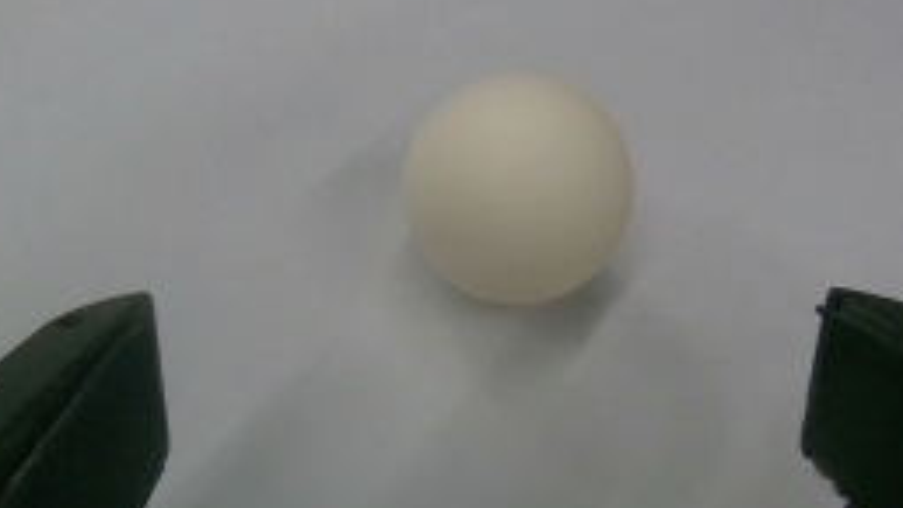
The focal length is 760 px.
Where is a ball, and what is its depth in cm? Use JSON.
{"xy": [516, 183], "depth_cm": 11.5}
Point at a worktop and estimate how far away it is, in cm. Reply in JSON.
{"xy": [22, 124], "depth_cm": 15.5}
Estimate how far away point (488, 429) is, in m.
0.128
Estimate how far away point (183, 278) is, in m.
0.138
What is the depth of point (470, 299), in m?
0.143
